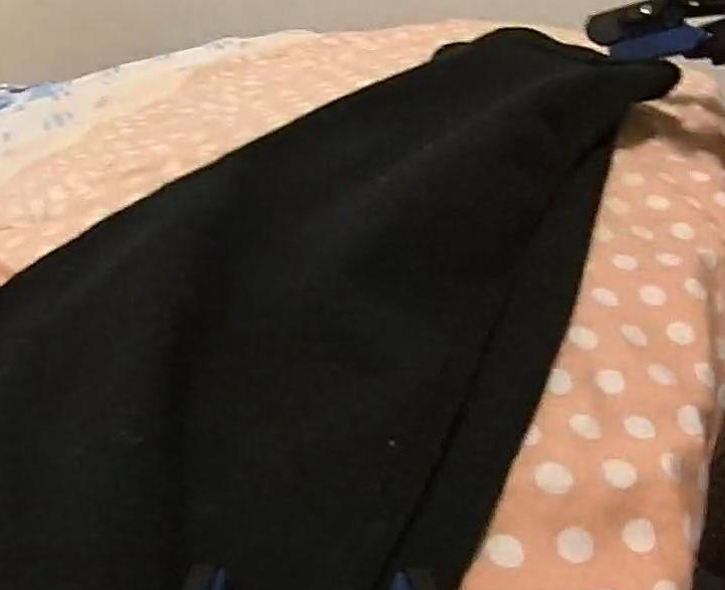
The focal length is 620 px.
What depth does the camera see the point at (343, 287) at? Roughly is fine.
Approximately 19 centimetres
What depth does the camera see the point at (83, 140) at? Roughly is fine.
Approximately 44 centimetres
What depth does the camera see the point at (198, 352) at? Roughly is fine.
Approximately 16 centimetres
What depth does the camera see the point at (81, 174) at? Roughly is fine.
Approximately 36 centimetres
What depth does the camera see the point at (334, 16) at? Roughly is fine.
Approximately 126 centimetres
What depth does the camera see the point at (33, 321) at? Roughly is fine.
Approximately 17 centimetres
